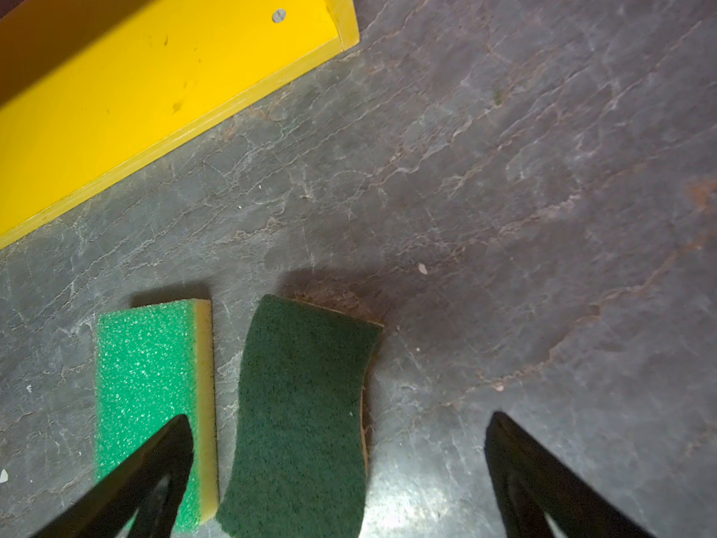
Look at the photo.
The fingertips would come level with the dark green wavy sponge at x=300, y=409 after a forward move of 4 cm.
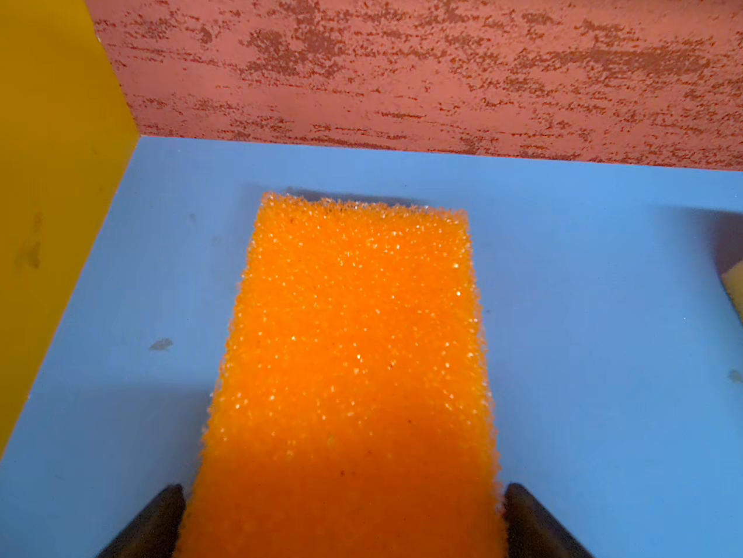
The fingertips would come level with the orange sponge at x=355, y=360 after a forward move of 2 cm.
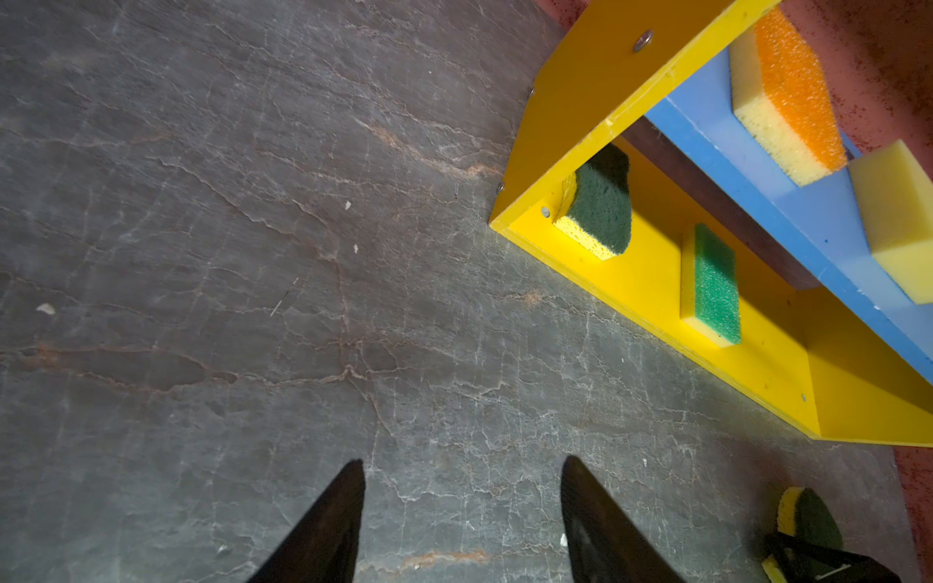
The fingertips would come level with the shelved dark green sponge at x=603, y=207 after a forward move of 23 cm.
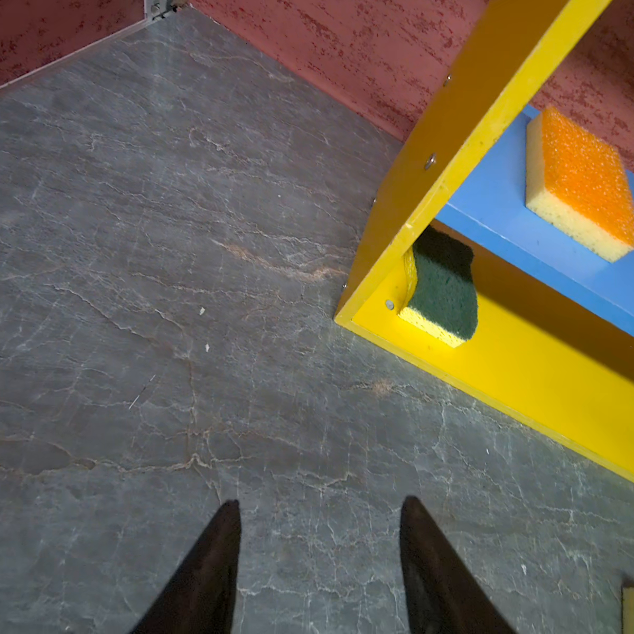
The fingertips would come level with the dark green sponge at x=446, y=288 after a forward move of 25 cm.
